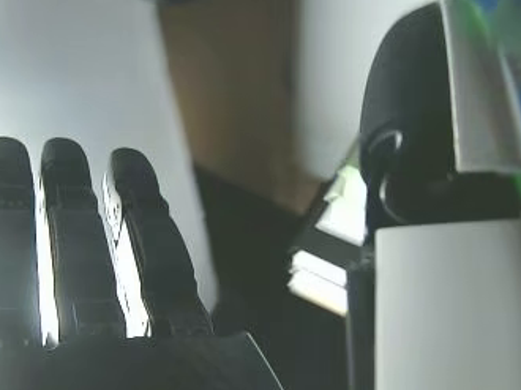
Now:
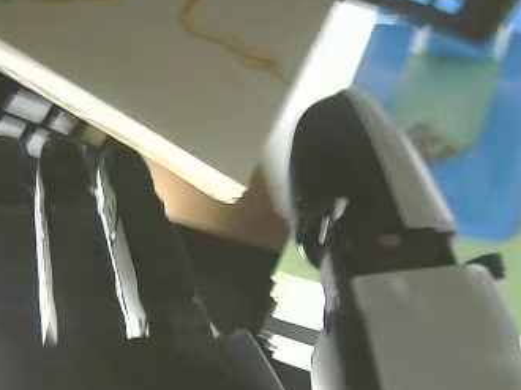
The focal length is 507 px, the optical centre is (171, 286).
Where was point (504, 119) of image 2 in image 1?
out of view
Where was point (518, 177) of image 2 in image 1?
out of view
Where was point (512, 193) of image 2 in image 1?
out of view
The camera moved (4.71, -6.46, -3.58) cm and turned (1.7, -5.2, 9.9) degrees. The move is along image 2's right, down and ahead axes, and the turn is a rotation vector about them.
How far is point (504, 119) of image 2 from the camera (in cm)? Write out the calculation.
Same point in image 1: out of view, so can't triangulate
Depth by eye ≈ 30.6 cm
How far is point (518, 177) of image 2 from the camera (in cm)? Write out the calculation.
Same point in image 1: out of view, so can't triangulate
Depth by eye ≈ 28.6 cm
